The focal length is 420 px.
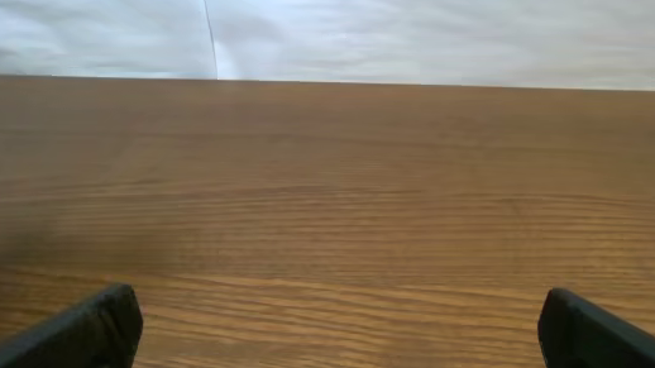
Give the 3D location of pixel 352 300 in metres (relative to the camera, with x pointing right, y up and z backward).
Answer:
(0.018, -0.085, -0.302)

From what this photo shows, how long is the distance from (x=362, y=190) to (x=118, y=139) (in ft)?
1.001

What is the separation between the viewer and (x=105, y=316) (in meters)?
0.086

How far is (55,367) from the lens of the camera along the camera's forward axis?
0.072 meters

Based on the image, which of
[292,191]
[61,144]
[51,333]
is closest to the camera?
[51,333]

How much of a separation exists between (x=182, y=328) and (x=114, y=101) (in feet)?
1.367

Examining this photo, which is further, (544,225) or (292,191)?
(292,191)

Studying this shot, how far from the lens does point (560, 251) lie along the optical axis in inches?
13.19

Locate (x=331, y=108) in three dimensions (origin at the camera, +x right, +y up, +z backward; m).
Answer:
(0.006, 0.102, -0.556)

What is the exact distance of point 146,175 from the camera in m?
0.441

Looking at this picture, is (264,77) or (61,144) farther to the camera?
(264,77)

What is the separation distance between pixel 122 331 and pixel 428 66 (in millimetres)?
576

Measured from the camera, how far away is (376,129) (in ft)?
1.661

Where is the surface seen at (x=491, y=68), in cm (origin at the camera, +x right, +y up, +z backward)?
(23.5, 16.5, -58.6)

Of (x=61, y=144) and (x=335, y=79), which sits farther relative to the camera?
(x=335, y=79)

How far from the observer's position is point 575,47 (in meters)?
0.556

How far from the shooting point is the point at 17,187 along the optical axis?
427 millimetres

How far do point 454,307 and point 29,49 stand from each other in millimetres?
722

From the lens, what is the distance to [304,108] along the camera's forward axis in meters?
0.558

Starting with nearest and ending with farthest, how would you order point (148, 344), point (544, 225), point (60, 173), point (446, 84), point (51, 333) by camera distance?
1. point (51, 333)
2. point (148, 344)
3. point (544, 225)
4. point (60, 173)
5. point (446, 84)

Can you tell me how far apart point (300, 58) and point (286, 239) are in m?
0.343

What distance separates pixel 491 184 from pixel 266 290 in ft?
0.809

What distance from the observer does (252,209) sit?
38.9cm
